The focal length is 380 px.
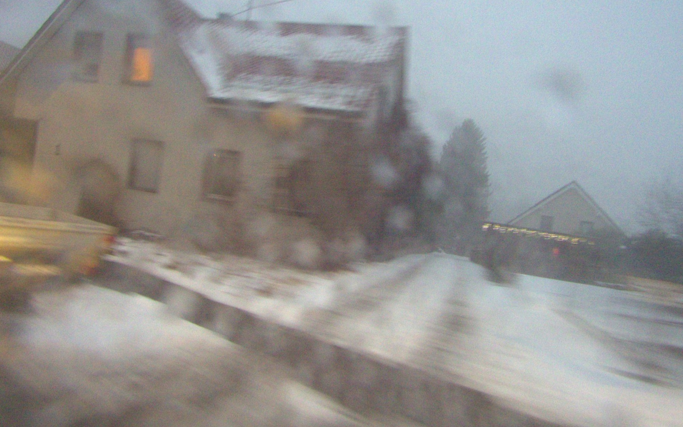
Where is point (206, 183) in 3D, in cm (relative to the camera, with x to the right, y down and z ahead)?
(-390, -83, 1108)

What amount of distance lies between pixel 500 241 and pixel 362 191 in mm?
21252

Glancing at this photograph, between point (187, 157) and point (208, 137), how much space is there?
89 cm

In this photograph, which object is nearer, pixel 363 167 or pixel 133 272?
pixel 133 272

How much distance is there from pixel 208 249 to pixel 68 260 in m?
3.92

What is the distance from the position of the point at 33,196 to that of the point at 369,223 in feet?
36.1

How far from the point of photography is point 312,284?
7036 mm

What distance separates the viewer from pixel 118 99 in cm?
1183

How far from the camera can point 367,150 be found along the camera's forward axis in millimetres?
9564

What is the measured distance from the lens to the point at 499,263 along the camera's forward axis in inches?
520

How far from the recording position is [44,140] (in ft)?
41.4

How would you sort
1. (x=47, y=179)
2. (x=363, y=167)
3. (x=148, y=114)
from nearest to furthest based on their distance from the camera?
1. (x=363, y=167)
2. (x=148, y=114)
3. (x=47, y=179)

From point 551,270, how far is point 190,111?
2512cm

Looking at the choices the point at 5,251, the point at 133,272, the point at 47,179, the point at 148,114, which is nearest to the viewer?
the point at 5,251

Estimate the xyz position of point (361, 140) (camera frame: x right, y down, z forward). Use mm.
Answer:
(499, -1689, 9265)

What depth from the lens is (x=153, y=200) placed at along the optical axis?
11.5m

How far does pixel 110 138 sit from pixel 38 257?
7.72 meters

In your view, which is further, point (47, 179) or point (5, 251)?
point (47, 179)

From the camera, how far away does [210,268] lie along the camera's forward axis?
7.88m

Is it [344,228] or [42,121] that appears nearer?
[344,228]

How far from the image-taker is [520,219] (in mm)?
37081

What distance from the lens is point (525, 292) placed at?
10101 mm

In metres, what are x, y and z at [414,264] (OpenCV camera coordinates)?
(2.77, 1.87, 14.26)
